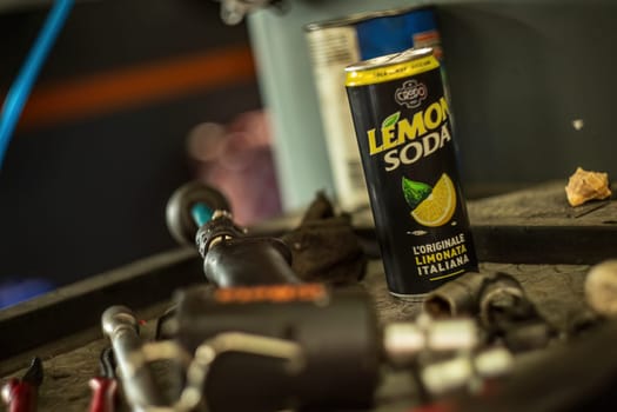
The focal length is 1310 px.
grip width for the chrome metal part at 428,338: 0.018 m.
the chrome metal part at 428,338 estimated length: 0.048 m.
